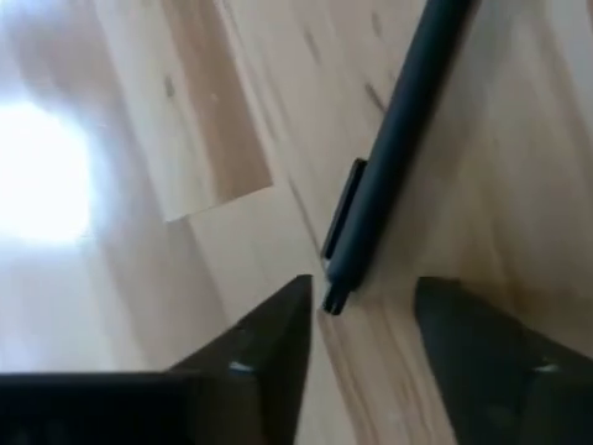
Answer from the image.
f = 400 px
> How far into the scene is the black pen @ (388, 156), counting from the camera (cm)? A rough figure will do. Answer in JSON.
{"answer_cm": 10}
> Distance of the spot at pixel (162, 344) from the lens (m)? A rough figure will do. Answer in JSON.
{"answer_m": 0.15}
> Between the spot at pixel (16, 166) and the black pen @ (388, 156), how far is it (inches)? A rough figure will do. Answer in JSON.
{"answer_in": 6}
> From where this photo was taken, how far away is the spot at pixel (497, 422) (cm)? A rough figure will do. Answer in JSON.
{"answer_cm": 6}
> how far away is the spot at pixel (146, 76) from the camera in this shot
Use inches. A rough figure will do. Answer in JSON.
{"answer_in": 5}
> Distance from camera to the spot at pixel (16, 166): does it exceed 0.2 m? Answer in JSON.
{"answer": false}
